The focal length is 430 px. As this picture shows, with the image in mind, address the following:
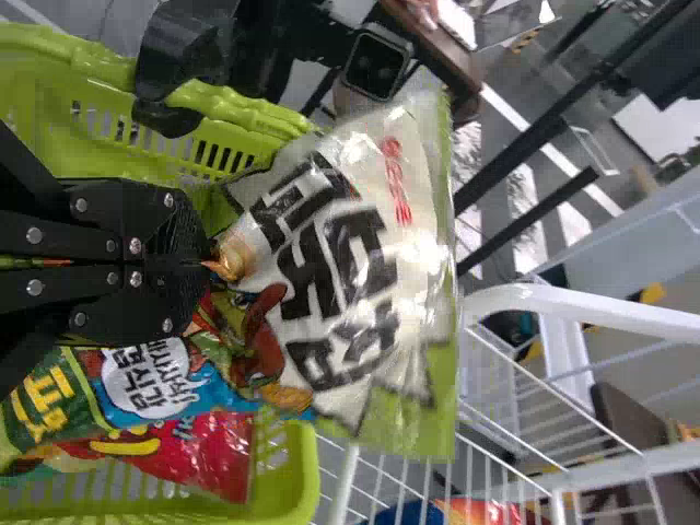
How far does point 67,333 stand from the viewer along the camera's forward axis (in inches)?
4.35

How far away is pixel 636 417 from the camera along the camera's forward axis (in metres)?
1.07

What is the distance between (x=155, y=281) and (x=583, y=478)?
465 millimetres

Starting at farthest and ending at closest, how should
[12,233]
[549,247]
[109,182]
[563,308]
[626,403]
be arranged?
[549,247] > [626,403] > [563,308] > [109,182] > [12,233]

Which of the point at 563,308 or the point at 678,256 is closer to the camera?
the point at 563,308

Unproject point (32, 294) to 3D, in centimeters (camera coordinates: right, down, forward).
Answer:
(-7.4, 0.8, 9.8)

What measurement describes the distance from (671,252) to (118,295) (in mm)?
2045

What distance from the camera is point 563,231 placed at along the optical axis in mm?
3823

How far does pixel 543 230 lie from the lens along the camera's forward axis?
11.648 feet

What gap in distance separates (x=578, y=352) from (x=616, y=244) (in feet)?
1.96

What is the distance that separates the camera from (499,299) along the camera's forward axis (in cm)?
30.1

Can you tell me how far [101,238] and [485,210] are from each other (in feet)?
10.24

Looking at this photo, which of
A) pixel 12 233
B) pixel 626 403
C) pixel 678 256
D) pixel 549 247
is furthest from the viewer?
pixel 549 247

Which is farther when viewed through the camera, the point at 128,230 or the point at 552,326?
the point at 552,326

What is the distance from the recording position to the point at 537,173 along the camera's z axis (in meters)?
4.28

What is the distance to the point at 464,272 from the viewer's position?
221.3 cm

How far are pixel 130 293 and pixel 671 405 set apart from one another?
165.3 cm

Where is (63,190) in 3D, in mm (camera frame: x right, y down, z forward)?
(-74, -18, 109)

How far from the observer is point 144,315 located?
134mm

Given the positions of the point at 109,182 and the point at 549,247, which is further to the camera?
the point at 549,247

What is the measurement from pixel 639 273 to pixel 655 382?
57.8 cm

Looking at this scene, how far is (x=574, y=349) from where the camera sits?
1641 mm

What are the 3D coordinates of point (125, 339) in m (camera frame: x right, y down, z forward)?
(-0.068, 0.024, 0.128)
